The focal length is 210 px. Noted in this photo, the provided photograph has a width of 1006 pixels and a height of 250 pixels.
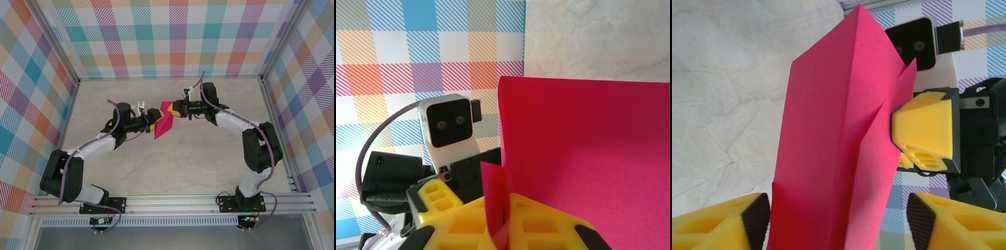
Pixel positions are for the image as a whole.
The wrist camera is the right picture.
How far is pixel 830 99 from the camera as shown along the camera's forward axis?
0.310 ft

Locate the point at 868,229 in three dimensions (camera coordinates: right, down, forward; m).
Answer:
(0.016, 0.052, 0.101)

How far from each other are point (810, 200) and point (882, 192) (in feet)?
0.131

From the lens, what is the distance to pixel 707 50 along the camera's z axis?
230mm

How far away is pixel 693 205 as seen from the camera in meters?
0.210

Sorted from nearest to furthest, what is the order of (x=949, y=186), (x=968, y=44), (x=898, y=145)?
(x=898, y=145), (x=949, y=186), (x=968, y=44)

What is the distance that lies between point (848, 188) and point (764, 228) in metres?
0.039

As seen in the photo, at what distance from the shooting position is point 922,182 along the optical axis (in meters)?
0.674

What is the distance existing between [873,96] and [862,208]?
0.054 meters

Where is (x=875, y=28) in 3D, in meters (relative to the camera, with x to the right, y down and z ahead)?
(0.019, -0.047, 0.099)

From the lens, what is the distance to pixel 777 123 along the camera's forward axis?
1.126ft

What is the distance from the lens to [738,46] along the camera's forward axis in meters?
0.272

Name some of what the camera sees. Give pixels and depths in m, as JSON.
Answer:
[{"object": "paper", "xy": [839, 156], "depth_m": 0.086}]

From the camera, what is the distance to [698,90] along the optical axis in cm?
21.9

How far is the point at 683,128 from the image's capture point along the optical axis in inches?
8.00

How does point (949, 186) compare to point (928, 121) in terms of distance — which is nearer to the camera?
point (928, 121)

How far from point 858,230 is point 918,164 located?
0.067m

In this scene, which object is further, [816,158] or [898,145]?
[898,145]
